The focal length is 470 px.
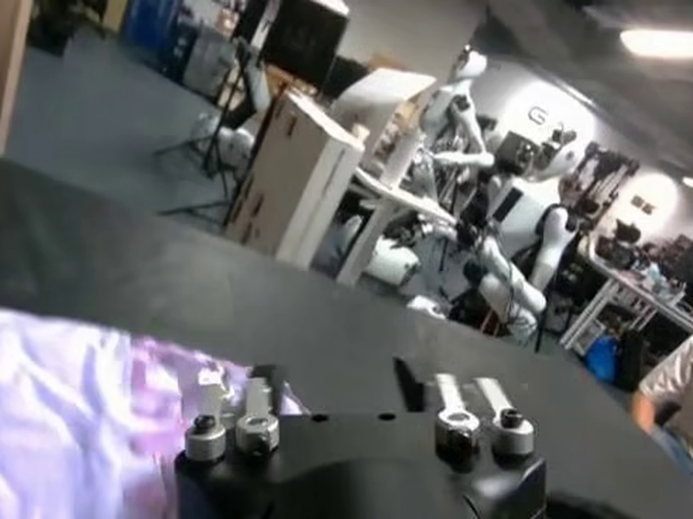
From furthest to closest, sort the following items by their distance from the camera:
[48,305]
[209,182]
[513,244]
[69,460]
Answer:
[209,182] > [513,244] > [48,305] > [69,460]

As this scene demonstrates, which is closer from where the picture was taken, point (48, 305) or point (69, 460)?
point (69, 460)

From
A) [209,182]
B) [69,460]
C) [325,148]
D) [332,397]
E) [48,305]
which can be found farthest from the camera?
[209,182]

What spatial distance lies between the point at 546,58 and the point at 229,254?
5.734 metres

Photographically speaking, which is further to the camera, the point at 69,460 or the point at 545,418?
the point at 545,418

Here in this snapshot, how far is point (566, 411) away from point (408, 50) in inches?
224.22

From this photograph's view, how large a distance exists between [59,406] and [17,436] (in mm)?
31

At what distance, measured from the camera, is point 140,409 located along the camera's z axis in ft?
1.017

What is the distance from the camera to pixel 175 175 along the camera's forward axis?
331.2 cm

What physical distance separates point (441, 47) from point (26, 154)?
478.3 cm

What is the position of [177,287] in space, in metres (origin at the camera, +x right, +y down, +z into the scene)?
(-0.176, 0.029, 0.471)

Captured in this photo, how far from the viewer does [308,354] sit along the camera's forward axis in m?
0.486

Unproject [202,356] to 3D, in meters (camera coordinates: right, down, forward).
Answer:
(-0.125, 0.084, 0.396)

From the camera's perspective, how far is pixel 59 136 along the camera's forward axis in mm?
2899

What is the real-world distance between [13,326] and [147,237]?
0.223 m

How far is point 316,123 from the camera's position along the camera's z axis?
4.577ft

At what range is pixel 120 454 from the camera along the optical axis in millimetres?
273

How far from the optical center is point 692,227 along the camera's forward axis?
4.825m

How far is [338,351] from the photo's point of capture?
1.714 feet

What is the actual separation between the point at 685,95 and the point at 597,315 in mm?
2820

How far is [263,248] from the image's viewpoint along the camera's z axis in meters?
1.507

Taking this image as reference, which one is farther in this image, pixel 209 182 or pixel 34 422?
pixel 209 182

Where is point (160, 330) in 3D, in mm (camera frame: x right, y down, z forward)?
(-164, 63, 399)
